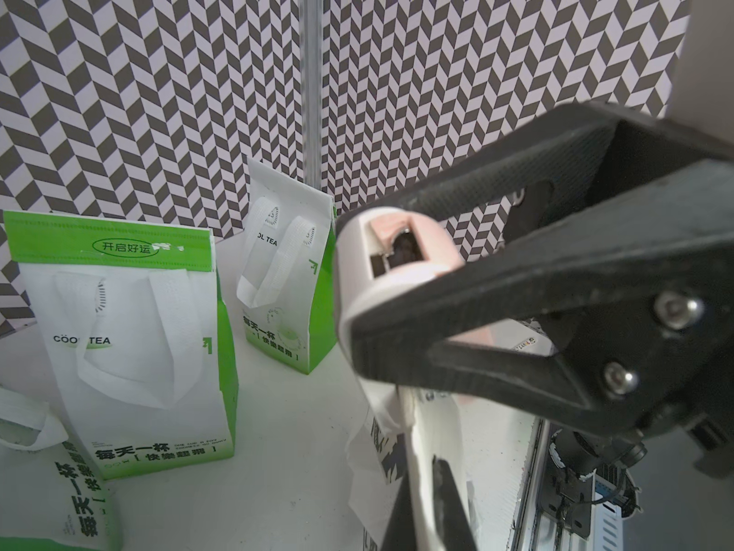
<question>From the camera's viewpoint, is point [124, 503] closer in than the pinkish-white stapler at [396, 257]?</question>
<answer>no</answer>
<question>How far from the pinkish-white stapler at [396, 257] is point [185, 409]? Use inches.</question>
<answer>Approximately 13.3 in.</answer>
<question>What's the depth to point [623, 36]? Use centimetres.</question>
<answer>It's roughly 41.2 cm from the lens.</answer>
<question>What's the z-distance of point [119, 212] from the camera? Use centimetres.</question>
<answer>Around 54.9 cm.</answer>
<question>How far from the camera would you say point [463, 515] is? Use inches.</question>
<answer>Close to 2.5 in.</answer>
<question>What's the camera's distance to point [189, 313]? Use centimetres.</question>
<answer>I'd estimate 28.3 cm.</answer>
